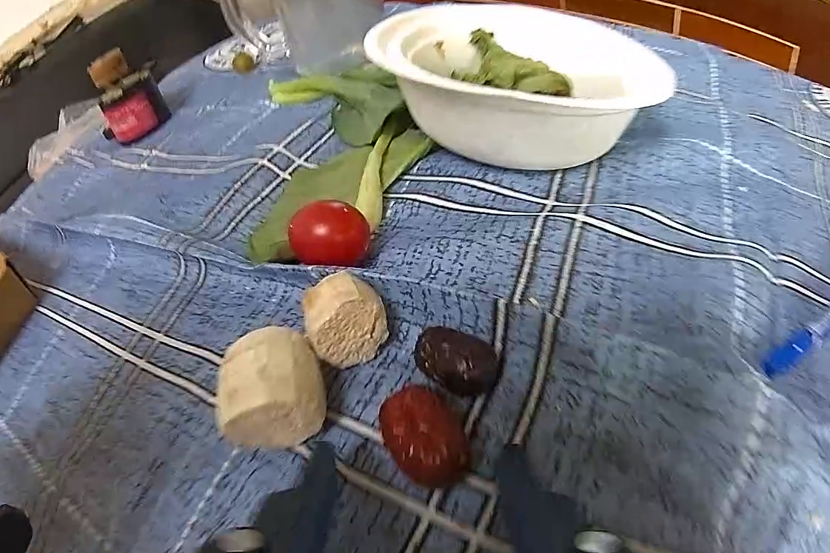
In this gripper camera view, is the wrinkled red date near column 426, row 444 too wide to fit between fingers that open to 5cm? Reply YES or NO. NO
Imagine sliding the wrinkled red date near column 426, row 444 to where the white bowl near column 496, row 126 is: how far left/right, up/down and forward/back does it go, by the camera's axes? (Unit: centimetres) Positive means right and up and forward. +3.1, +11.6, +5.4
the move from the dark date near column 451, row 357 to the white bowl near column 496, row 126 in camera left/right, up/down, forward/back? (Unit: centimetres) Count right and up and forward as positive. +2.3, +9.4, +3.8
